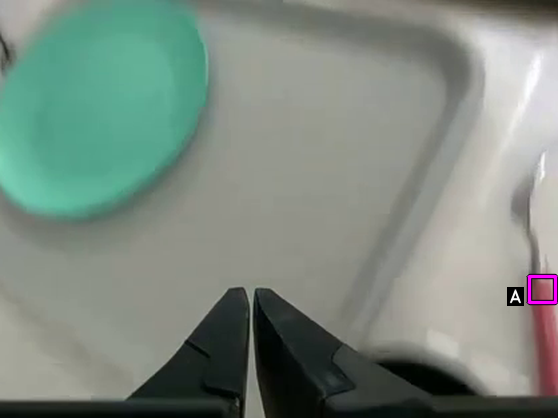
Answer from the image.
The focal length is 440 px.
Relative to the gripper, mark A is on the right.
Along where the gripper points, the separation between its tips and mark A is one hundred twenty-nine millimetres.
